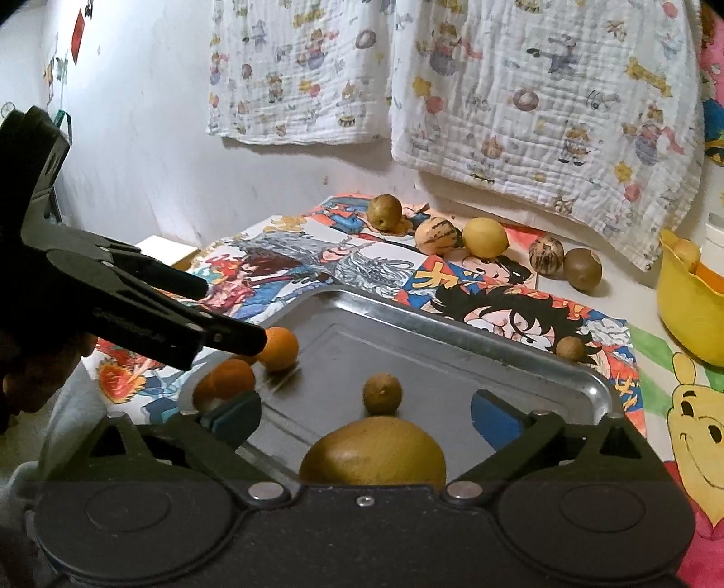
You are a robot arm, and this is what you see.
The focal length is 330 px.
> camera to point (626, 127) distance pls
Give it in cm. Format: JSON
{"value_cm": 29.0}
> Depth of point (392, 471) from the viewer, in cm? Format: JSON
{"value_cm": 13.7}
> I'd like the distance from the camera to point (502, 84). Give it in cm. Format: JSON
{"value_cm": 36.0}
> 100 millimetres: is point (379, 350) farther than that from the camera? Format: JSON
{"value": true}
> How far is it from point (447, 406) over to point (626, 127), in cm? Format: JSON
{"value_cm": 41.9}
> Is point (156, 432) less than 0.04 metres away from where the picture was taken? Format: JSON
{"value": false}
